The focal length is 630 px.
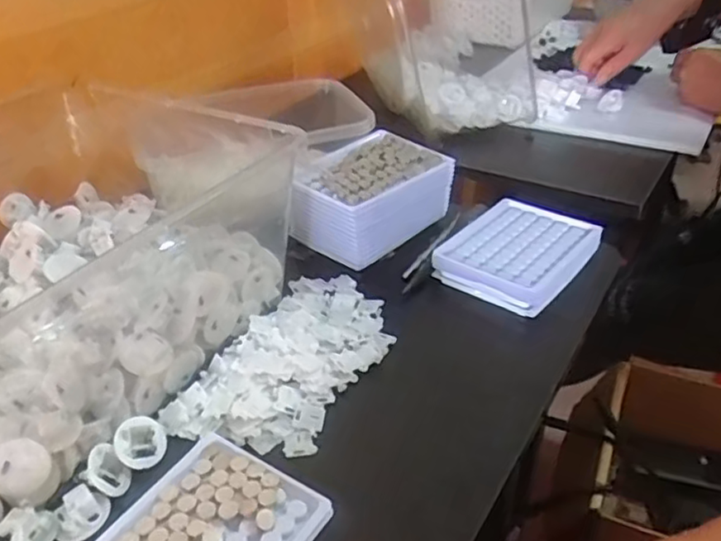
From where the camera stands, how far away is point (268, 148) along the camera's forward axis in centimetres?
49.0

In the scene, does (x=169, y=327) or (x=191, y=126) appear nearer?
(x=169, y=327)

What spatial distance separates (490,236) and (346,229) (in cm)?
13.2

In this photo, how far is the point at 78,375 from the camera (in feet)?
1.32

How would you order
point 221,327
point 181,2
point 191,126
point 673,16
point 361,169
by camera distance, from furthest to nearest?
point 673,16 → point 181,2 → point 361,169 → point 191,126 → point 221,327

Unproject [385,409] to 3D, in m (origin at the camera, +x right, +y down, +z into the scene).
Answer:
(0.018, 0.099, 0.448)

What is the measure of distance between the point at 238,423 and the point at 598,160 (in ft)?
1.86

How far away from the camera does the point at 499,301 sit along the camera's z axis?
0.53m

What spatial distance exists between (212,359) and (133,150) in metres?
0.23

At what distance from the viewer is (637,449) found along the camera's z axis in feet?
2.31

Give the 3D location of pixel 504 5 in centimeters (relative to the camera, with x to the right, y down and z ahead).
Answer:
(24.1, -44.3, 106.3)

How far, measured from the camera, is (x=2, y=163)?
576 mm

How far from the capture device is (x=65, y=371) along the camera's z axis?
39.5 cm

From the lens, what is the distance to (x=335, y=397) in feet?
1.45

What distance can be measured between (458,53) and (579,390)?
592 mm

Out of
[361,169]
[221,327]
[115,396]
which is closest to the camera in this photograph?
[115,396]

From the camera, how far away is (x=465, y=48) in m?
1.09

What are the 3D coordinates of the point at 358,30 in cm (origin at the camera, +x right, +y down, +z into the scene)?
(-0.3, -31.4, 82.5)

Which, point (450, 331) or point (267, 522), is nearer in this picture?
point (267, 522)

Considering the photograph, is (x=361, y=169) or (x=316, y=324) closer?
(x=316, y=324)

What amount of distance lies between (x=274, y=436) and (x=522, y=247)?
276mm

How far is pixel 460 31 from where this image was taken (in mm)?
1115
